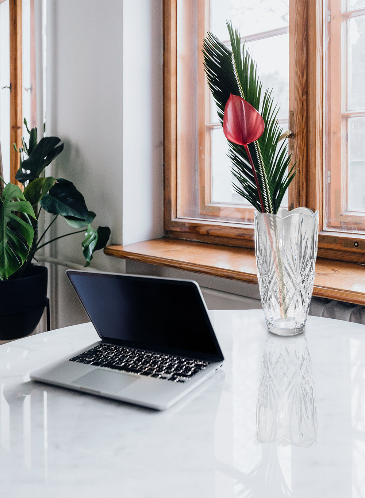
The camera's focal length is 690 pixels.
Depth estimate for the green palm frond at pixel [265, 148], please.
=> 4.4 ft.
Depth estimate for the crystal glass vase at pixel [286, 266], please.
=> 4.4 ft.
Depth estimate for the laptop keyboard at pixel [141, 362], please.
=> 4.0 ft.
